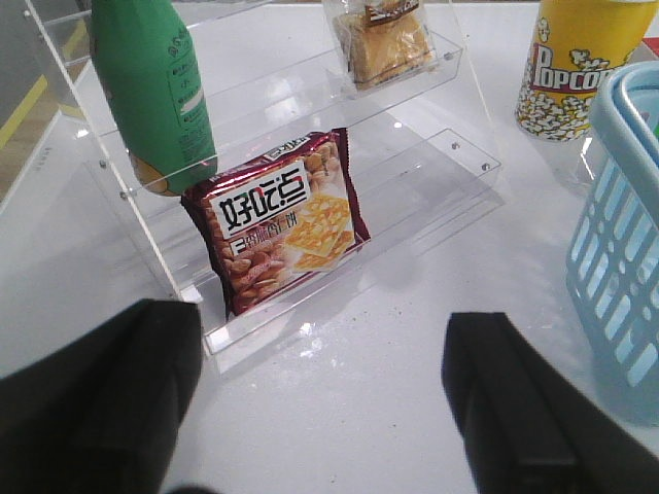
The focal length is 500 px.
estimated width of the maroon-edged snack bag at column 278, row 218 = 13.4 cm
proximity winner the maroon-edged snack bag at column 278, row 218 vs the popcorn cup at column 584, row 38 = the maroon-edged snack bag
